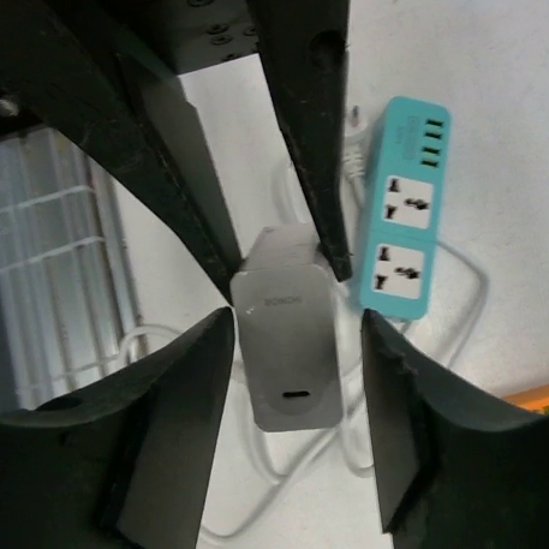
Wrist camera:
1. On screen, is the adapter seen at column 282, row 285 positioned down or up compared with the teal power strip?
down
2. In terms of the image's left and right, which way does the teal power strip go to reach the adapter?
left
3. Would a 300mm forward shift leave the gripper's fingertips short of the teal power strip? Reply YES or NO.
NO
